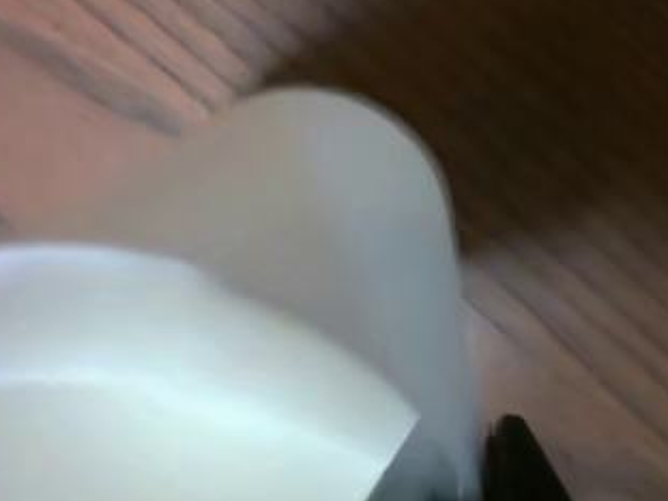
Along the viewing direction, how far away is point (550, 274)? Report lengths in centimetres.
About 15.1 cm.
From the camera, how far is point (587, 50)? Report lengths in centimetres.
About 13.2 cm.
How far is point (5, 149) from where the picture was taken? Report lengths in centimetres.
About 17.8 cm.
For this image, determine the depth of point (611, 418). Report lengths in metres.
About 0.160 m.
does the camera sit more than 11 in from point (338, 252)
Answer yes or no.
No.
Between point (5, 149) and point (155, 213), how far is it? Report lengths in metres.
About 0.041 m.
